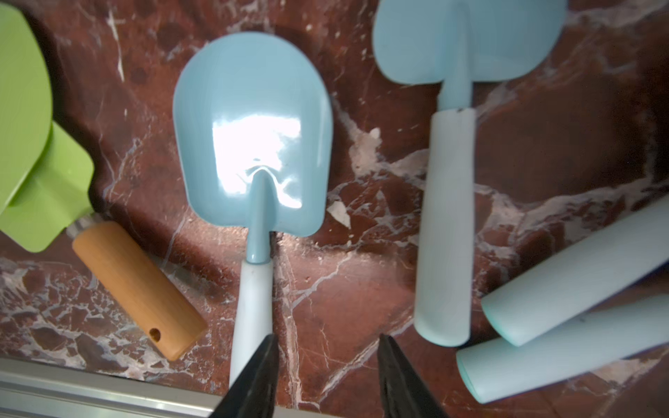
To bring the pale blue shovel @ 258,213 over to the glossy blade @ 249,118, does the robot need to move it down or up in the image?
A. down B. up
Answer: B
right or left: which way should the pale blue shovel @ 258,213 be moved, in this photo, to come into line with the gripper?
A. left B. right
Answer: B
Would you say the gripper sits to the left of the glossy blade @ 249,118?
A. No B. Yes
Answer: A
